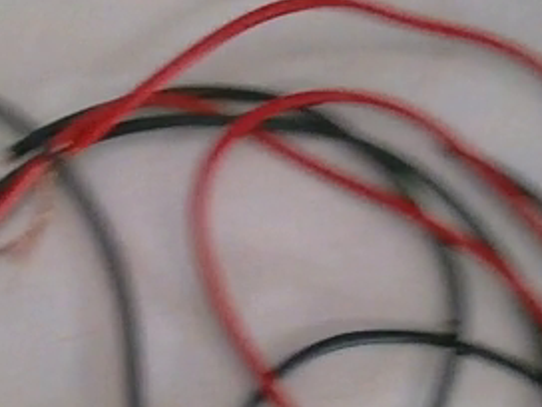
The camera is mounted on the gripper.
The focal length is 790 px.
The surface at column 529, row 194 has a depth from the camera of 19.6 centimetres.
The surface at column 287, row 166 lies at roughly 18.7 centimetres from the camera.
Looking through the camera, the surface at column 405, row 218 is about 19.0 centimetres away.
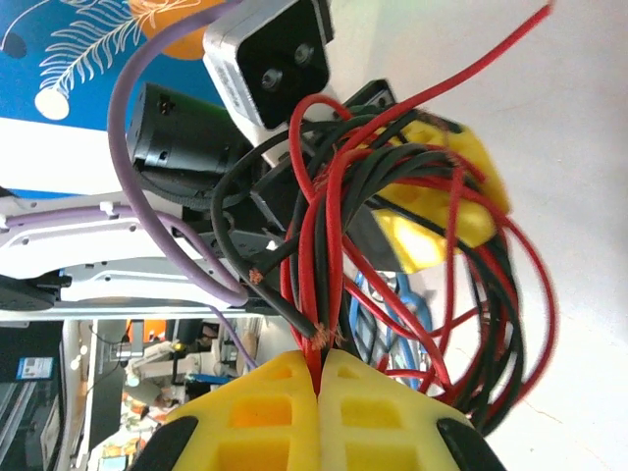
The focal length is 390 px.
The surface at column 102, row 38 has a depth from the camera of 62.8 centimetres.
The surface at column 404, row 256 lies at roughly 14.9 centimetres from the camera.
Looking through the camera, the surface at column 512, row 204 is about 27.3 centimetres away.
